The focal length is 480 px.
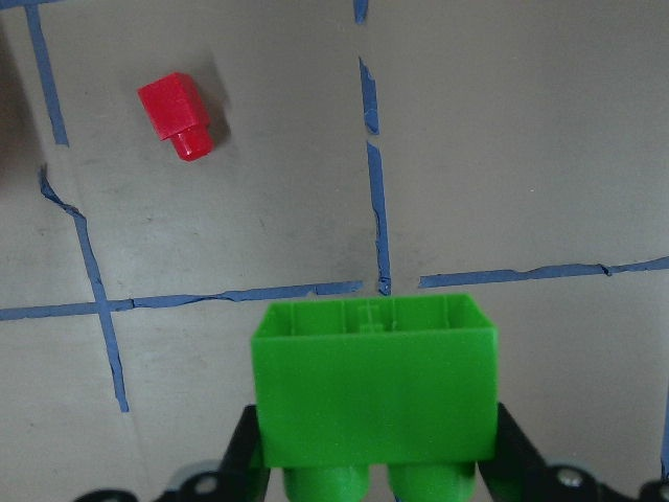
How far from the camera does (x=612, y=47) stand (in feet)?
1.11

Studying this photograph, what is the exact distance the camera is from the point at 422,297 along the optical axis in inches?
5.93

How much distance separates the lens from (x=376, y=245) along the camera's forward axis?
38.4 cm

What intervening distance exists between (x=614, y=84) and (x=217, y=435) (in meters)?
0.43

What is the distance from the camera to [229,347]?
1.357 ft

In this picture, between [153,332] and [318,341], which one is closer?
[318,341]

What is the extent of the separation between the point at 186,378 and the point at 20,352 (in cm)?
14.8

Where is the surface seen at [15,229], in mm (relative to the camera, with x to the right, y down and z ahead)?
(-266, -15, 392)

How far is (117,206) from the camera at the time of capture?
1.260ft

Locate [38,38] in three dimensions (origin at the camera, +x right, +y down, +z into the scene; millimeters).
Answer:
(-222, -154, 352)

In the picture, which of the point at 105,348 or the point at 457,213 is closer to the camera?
the point at 457,213

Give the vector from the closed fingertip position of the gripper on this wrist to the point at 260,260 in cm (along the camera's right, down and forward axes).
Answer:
(-7.6, -4.9, 23.2)

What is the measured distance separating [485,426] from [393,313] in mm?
41

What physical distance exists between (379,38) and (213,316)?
25.5 cm

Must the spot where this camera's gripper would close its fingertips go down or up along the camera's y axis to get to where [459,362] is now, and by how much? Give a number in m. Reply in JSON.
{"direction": "up", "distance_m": 0.031}

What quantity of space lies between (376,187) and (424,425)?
262mm

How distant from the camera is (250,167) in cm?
37.2

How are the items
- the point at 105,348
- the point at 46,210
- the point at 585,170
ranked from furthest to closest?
the point at 105,348
the point at 46,210
the point at 585,170

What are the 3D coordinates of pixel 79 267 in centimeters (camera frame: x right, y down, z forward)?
(-21.6, 1.6, 39.9)

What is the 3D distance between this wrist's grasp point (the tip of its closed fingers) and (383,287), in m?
0.24

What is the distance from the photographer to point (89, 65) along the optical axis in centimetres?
35.6

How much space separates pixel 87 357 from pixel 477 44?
406 millimetres

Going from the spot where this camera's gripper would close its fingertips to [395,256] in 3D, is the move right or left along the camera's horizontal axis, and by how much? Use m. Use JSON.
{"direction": "right", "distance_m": 0.033}

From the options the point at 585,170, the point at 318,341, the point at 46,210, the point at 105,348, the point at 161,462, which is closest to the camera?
the point at 318,341

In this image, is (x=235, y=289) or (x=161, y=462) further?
(x=161, y=462)

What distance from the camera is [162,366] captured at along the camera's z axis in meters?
0.42

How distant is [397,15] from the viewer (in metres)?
0.34
